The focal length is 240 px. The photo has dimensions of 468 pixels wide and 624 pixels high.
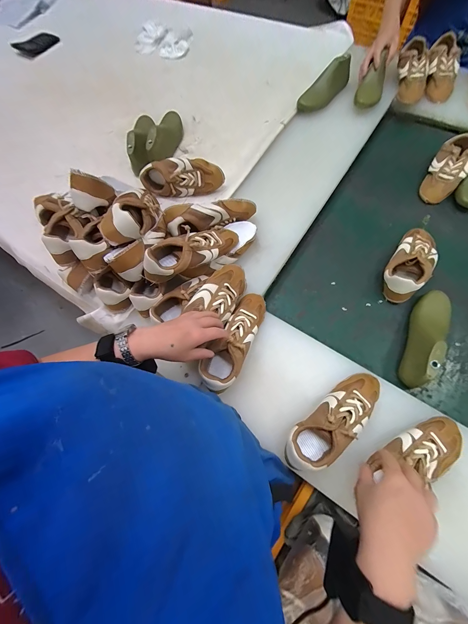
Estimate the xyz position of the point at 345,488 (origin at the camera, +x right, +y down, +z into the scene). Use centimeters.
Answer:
(19.4, 30.9, 42.7)

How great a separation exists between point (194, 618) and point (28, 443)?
0.130 metres

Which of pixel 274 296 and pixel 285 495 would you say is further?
pixel 274 296

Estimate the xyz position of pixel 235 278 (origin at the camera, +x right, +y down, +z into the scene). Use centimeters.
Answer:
(0.3, -7.2, 52.1)

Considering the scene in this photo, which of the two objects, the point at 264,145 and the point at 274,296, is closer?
the point at 274,296

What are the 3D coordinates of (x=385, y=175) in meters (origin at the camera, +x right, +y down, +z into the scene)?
(0.457, -0.412, 0.736)

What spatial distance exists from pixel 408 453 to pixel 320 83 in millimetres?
1031

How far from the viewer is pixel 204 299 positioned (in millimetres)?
482

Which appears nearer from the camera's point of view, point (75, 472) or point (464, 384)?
point (75, 472)

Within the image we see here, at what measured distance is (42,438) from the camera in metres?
0.152

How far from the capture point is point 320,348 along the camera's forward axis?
517 mm

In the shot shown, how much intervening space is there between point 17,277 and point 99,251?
1.646 metres

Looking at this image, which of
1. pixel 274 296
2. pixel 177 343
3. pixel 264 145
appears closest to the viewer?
pixel 177 343

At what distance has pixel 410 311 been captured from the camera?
0.587 meters

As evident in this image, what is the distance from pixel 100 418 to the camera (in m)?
0.182

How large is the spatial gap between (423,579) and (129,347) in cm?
54.9

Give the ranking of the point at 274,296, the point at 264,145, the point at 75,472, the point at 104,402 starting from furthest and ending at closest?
1. the point at 264,145
2. the point at 274,296
3. the point at 104,402
4. the point at 75,472

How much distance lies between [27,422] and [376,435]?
0.522 metres

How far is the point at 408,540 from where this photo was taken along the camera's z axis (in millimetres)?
255

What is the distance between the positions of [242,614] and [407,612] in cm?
21.4

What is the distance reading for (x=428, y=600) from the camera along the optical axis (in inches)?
14.37

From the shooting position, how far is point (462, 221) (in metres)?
0.670

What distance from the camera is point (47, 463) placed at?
0.147 metres
